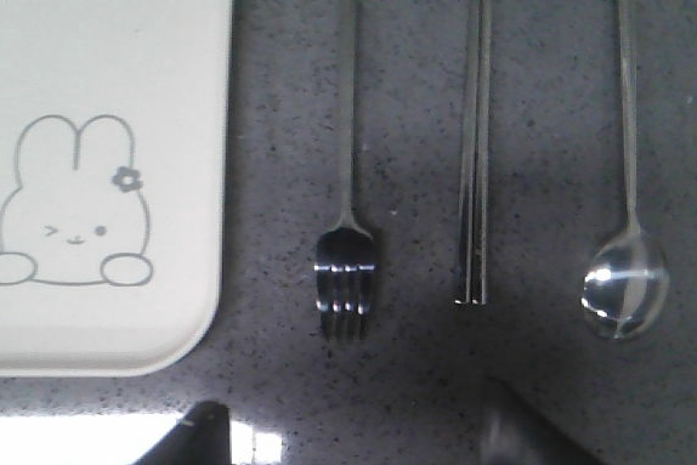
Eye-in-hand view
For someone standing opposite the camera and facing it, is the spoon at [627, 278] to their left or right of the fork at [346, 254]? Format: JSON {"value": "left"}
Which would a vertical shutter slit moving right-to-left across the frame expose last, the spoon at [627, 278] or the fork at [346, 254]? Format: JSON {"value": "the fork"}
